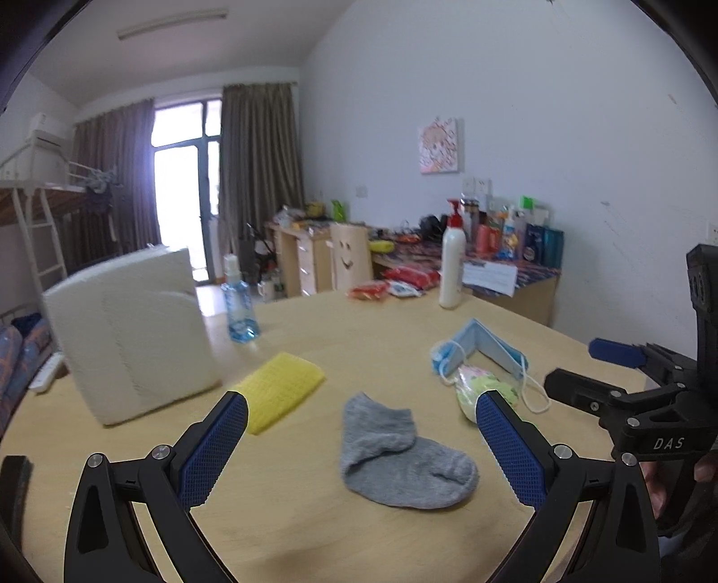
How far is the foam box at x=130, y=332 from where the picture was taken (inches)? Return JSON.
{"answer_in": 8}
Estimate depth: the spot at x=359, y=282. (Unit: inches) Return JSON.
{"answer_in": 41}
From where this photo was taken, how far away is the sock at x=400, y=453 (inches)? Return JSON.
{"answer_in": 8}
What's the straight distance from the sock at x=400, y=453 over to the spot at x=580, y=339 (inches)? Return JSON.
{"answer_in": 40}
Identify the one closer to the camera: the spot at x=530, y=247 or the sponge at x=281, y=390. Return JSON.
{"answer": "sponge at x=281, y=390"}
